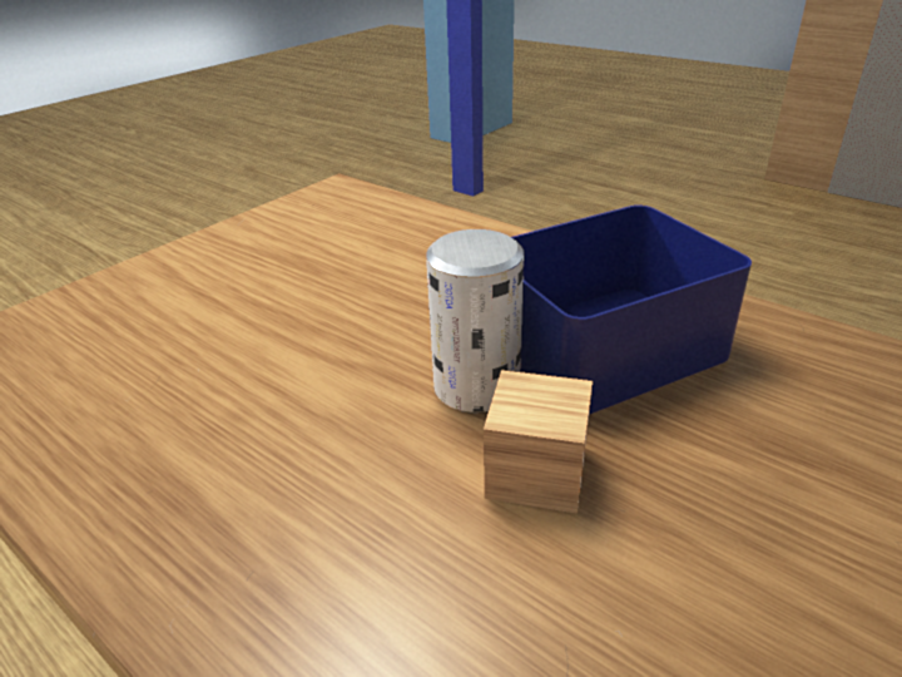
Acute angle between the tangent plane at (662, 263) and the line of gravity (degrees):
0 deg
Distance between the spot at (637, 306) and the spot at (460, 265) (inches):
5.0 in
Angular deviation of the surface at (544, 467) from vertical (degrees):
0 deg
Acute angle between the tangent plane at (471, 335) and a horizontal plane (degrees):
90 deg
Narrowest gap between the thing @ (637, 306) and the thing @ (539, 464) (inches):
1.2 in
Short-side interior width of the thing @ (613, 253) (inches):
5.0 in
